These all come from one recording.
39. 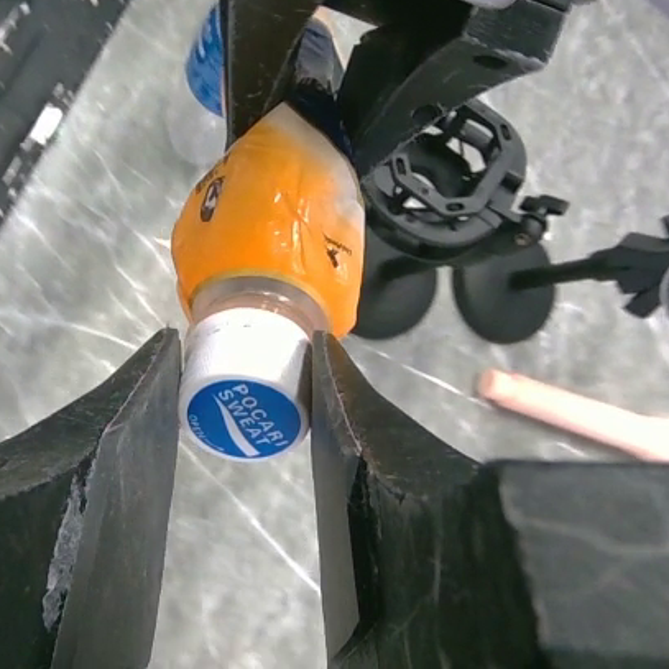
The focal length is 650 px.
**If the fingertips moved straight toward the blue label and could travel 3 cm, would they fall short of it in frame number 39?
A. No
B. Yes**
A

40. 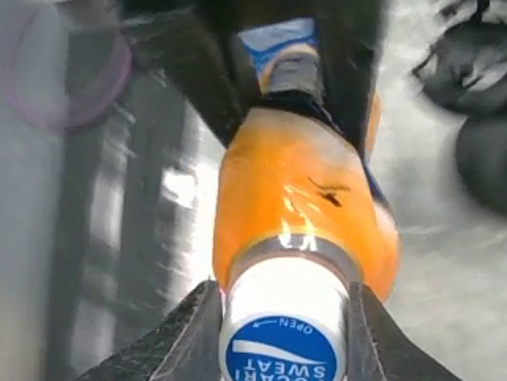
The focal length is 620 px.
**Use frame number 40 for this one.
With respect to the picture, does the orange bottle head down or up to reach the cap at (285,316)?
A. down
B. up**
A

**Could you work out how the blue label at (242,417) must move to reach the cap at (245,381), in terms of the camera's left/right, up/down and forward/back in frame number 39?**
right by 0.1 cm; up by 0.9 cm; back by 0.6 cm

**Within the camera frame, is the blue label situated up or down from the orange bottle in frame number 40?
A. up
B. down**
B

